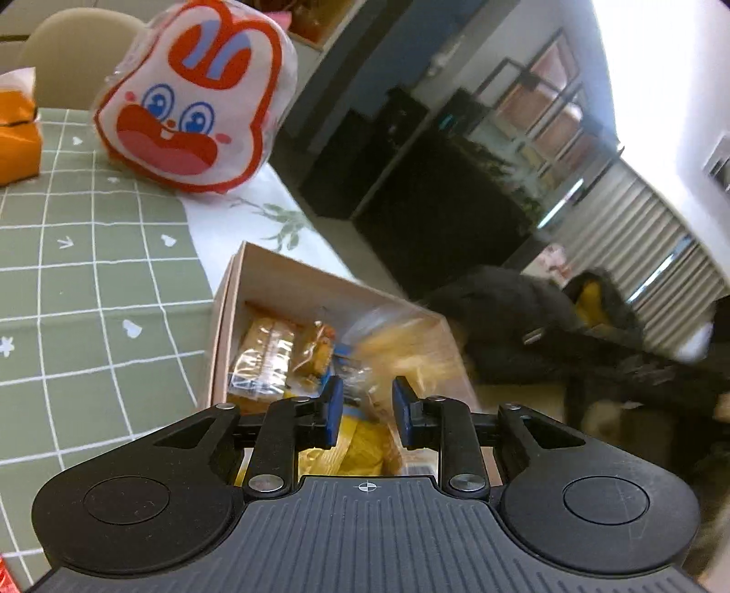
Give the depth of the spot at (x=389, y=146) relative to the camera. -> 196 centimeters
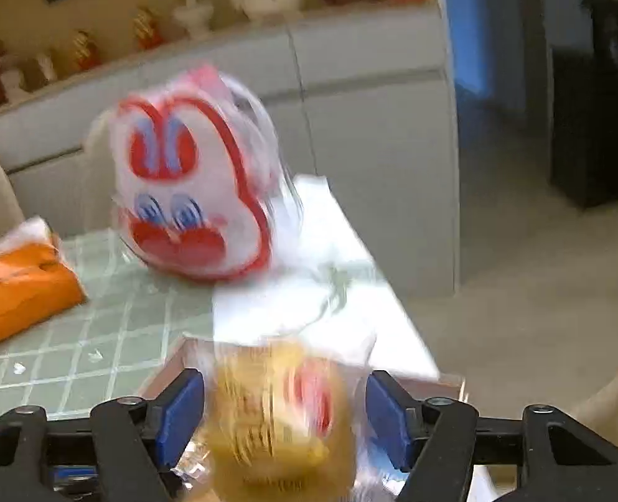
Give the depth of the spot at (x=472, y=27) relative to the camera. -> 277 centimeters
